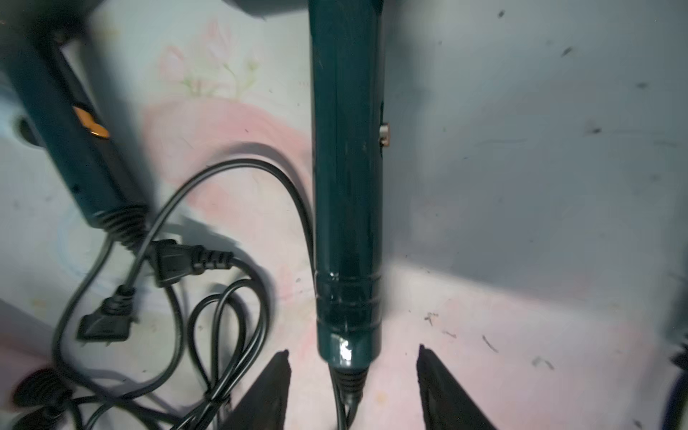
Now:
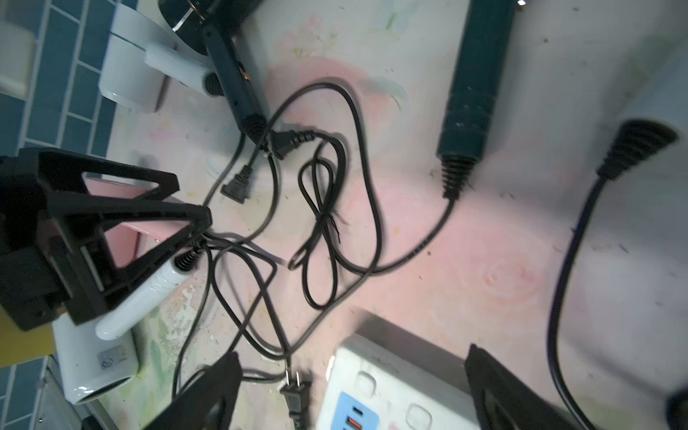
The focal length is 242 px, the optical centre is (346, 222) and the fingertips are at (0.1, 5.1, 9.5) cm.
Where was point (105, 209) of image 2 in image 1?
out of view
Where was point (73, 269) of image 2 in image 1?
out of view
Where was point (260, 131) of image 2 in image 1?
[139, 230]
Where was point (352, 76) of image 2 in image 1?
[290, 142]
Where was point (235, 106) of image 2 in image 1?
[78, 194]
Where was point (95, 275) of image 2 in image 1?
out of view
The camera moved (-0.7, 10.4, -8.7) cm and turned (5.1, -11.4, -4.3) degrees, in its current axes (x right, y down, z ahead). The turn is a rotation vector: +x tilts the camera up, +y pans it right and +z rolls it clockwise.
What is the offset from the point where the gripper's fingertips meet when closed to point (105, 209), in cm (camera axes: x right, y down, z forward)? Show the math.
Same point in image 1: out of view, so can't triangulate
Depth ≈ 12.9 cm
Right of the camera = (x − centre x) × depth ÷ focal length = (105 − 346) × 12.9 ÷ 242 = -12.8 cm
Down from the camera = (y − centre y) × depth ÷ focal length = (209 − 222) × 12.9 ÷ 242 = -0.7 cm
Offset = (right, down, depth) − fingertips = (-12.8, -0.7, 12.9) − (0.1, 5.1, 9.5) = (-12.9, -5.8, 3.4) cm
If I closed now, would that point be between the fingertips? no
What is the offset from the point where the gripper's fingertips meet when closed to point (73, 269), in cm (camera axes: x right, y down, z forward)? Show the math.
Same point in image 1: out of view, so can't triangulate
Depth ≈ 12.2 cm
Right of the camera ≈ -13.8 cm
Down from the camera ≈ 2.2 cm
Offset = (right, down, depth) − fingertips = (-13.8, 2.2, 12.2) − (0.1, 5.1, 9.5) = (-13.9, -2.9, 2.7) cm
If I closed now, would that point be between the fingertips? no
